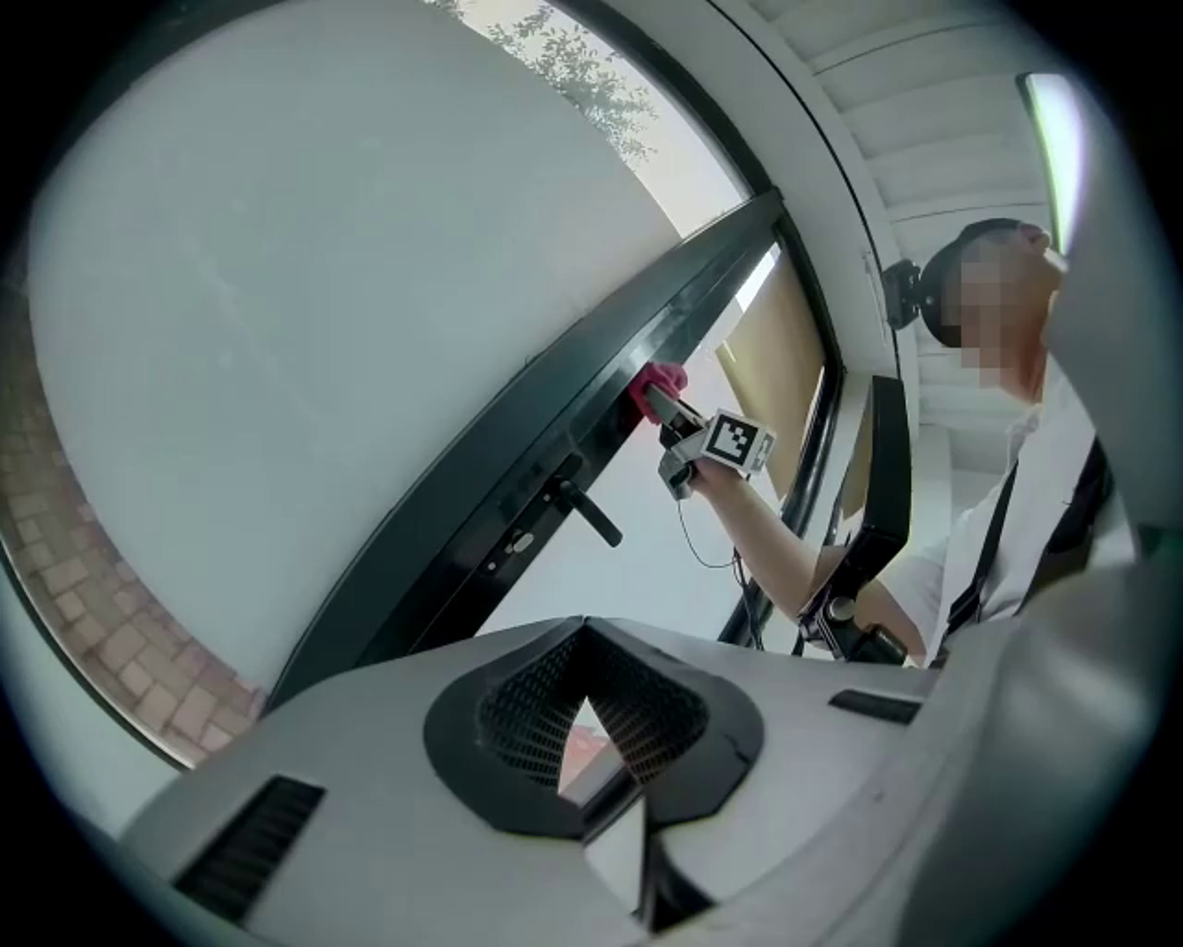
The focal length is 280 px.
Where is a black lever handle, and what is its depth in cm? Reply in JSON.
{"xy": [568, 491], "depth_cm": 35.6}
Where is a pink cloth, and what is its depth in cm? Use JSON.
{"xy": [668, 376], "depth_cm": 41.0}
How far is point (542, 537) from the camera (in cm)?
37.0
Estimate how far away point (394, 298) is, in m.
0.27
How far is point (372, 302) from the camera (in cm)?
26.2
